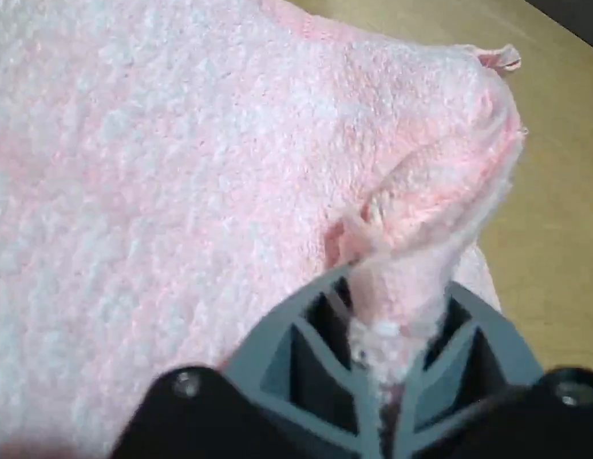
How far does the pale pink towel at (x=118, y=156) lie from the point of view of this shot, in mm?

147 mm

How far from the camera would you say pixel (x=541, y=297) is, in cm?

21.3 cm

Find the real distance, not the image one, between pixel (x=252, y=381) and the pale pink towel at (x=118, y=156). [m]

0.080 m

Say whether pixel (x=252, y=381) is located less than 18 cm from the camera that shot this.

yep

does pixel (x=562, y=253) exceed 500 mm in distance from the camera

nope

